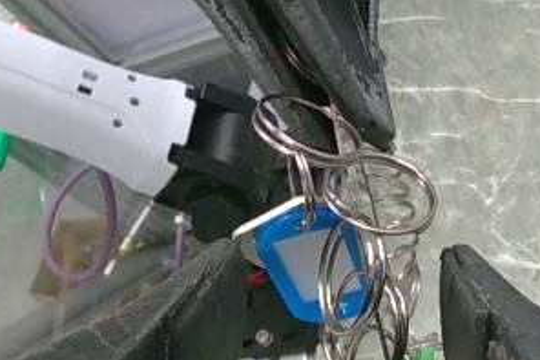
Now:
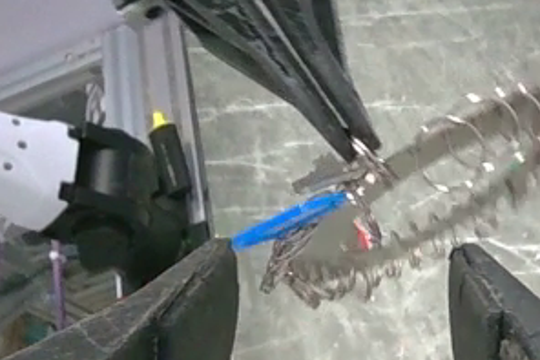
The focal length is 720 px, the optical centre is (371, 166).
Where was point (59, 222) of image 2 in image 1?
[171, 186]
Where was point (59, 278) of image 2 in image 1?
[181, 244]
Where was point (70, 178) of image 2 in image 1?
[182, 140]
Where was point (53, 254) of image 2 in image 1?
[178, 219]
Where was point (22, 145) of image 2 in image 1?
[135, 102]
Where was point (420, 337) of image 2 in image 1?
out of view
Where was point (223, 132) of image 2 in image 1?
hidden
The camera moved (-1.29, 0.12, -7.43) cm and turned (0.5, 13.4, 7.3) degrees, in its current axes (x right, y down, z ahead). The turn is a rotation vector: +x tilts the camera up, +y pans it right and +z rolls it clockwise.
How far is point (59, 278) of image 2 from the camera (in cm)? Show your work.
In image 1: (181, 244)
Lens distortion: small
With the camera's turn undone = (181, 244) rotated by (-0.5, -13.4, -7.3) degrees = (-1, 295)
Shift in x = -1 - 59 = -60 px
Pixels from centre = -1 - 371 = -372 px
Depth = (focal length * move right - pixels from centre * move ahead) / shift = (720 * (-1.29) - (-372) * (-7.43)) / (-60) = (-928.8 - 2763.96) / (-60) = -3692.76 / (-60) = 61.5 cm
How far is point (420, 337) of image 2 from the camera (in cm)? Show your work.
In image 1: out of view, so can't triangulate
Depth by eye ~ 53.0 cm
